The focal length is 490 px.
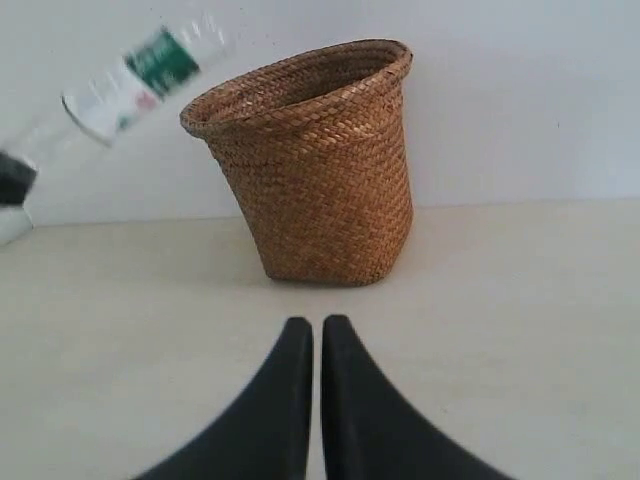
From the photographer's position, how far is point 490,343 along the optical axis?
446 mm

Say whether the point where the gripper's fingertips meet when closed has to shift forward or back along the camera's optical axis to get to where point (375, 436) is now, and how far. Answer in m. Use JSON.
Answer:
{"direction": "back", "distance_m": 0.051}

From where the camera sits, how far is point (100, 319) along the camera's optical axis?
0.66m

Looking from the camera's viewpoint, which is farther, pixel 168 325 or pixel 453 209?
pixel 453 209

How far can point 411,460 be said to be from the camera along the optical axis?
63 mm

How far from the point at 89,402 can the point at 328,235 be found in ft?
0.98

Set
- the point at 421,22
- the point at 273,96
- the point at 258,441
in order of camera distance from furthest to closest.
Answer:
the point at 273,96
the point at 421,22
the point at 258,441

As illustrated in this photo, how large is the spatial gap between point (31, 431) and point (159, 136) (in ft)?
1.54

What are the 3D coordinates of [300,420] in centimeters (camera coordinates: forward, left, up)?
(7.5, 0.3, -3.1)

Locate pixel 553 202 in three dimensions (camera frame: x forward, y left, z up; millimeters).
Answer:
(643, -304, 21)

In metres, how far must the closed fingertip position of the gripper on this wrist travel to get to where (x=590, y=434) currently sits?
0.32

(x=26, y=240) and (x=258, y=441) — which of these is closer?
(x=258, y=441)

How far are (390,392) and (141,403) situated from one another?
0.47 m

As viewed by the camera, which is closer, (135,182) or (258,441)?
(258,441)

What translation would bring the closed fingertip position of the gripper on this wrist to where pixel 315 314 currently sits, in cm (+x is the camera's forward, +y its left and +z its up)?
(43.1, 0.3, -7.5)

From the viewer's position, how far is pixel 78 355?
0.59 m

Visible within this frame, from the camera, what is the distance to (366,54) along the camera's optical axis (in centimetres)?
60.5

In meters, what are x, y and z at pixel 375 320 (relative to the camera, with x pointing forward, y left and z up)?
(0.516, -0.060, -0.107)

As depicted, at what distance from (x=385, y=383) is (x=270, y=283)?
0.56 m

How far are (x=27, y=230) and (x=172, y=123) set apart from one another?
0.49 m

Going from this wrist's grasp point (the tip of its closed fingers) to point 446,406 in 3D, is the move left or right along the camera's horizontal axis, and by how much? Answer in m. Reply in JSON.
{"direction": "right", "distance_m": 0.103}

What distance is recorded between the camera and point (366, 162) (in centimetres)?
50.8

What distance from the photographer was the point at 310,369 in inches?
3.54

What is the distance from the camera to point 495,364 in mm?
423

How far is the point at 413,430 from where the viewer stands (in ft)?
0.23

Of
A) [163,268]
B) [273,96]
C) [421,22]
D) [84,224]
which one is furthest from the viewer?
[84,224]

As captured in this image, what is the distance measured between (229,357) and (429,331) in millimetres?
209
